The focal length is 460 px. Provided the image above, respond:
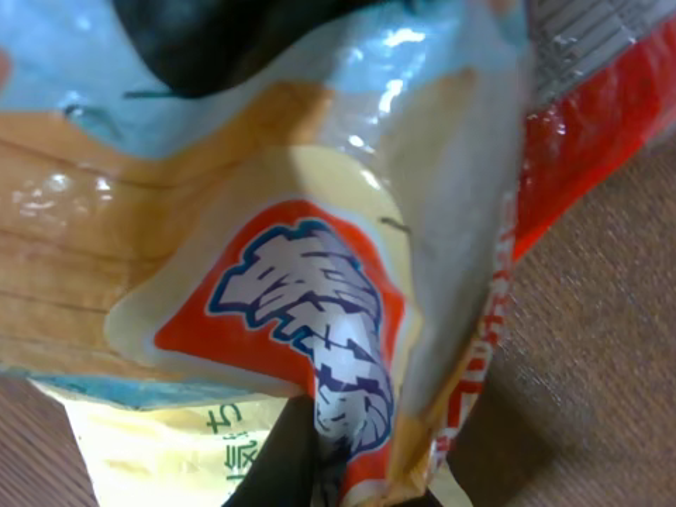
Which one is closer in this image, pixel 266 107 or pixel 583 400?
pixel 266 107

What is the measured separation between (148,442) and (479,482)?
88 millimetres

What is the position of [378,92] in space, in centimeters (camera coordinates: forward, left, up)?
(7.1, -0.6, 2.5)

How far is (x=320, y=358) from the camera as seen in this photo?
3.32 inches

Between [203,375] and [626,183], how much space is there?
108 millimetres

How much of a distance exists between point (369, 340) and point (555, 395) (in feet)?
0.223

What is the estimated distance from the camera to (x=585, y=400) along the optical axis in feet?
0.395

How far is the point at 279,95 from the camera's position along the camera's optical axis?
7.6cm

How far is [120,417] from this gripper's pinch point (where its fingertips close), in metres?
0.057

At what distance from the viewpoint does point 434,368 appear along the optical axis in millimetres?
77

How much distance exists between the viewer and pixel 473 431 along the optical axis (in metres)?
0.121

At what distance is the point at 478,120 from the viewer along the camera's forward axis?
68 millimetres

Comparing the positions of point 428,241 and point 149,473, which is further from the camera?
point 149,473

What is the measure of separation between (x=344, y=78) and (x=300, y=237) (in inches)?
1.12

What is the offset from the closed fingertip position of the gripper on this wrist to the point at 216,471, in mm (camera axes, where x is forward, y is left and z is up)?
(21, 29, -21)

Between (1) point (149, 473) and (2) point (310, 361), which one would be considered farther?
(1) point (149, 473)

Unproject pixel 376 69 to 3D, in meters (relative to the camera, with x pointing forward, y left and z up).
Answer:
(0.070, -0.006, 0.028)

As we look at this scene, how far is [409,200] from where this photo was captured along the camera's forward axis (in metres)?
0.073

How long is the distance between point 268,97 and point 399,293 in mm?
40

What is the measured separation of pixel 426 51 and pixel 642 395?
0.109 m

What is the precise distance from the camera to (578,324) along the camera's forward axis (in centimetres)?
11.7

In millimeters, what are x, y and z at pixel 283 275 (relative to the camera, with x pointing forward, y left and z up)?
(86, 10, -4)

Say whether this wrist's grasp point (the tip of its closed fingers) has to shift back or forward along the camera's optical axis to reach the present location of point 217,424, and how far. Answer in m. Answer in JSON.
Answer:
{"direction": "forward", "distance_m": 0.018}

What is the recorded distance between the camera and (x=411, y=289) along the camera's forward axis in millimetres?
76

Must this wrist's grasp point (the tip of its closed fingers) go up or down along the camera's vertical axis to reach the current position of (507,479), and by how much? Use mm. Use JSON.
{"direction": "down", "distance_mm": 26}
